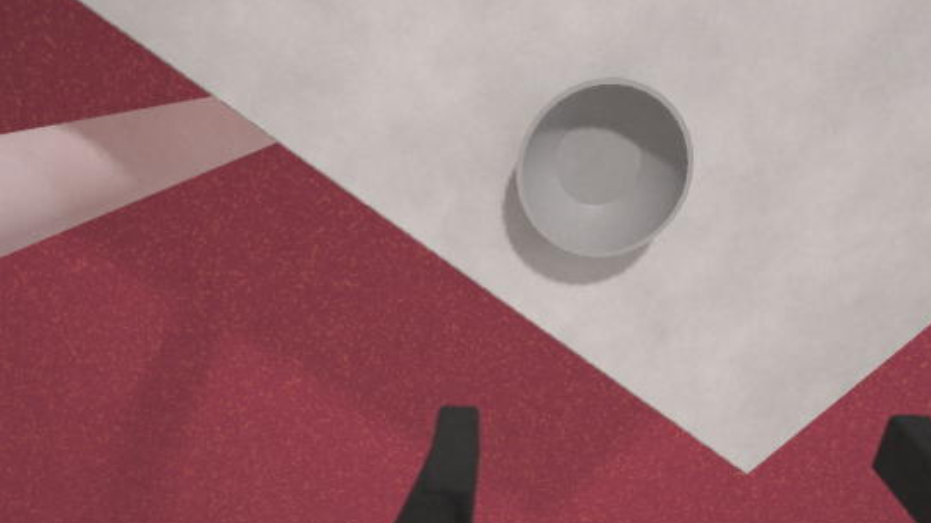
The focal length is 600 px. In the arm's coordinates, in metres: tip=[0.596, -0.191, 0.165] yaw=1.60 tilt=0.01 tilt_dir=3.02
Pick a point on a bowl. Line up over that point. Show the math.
Bowl: pixel (604, 167)
Where the gripper would land: (572, 170)
Error right in the picture ≈ 0.019 m
Error up in the picture ≈ 0.001 m
Picture right, in the arm's axes = (cos(yaw), sin(yaw)) = (cos(1.60), sin(1.60)) = (-0.029, 1.000)
Picture up, in the arm's axes = (-sin(yaw), cos(yaw)) = (-1.000, -0.029)
Move = error right · picture right + error up · picture up = 0.019 · (-0.029, 1.000) + 0.001 · (-1.000, -0.029) = (-0.002, 0.019) m
Target = tip + move = (0.596, -0.191) + (-0.002, 0.019) = (0.594, -0.172) m
Length of the move = √((-0.002)² + 0.019²) = 0.019 m
Already lined up (within 0.02 m)? 0.019 < 0.02, so yes
